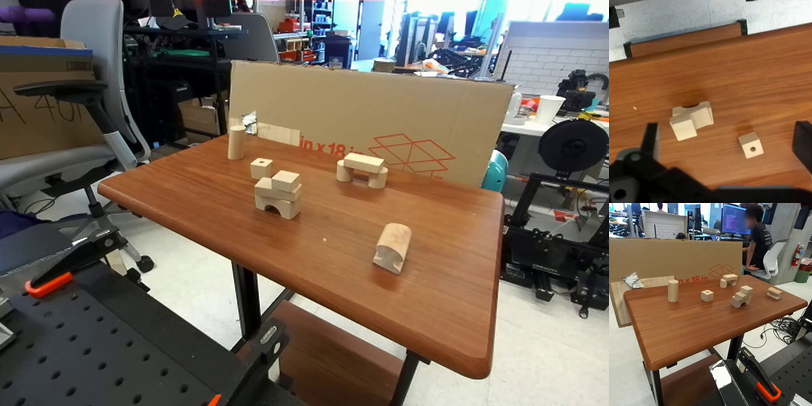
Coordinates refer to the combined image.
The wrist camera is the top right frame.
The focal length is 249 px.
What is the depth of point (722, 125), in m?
0.430
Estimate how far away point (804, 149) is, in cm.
14.5
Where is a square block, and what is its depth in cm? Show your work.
Position in the image: (751, 145)
Edges: (746, 133), (755, 156)
Size in the image = √((755 - 746)² + (156 - 133)²) = 25 px
Actual size ≈ 4.1 cm
Distance from the camera = focal length · actual size / size in the image = 249 · 4.1 / 25 = 40.8 cm
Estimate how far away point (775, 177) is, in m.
0.468
